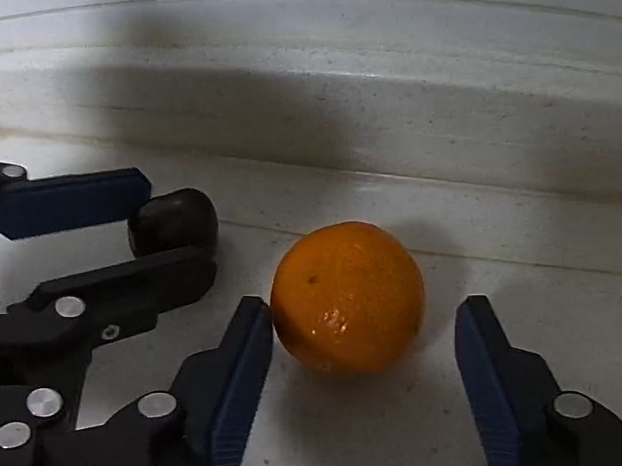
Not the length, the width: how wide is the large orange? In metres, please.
~0.033 meters.
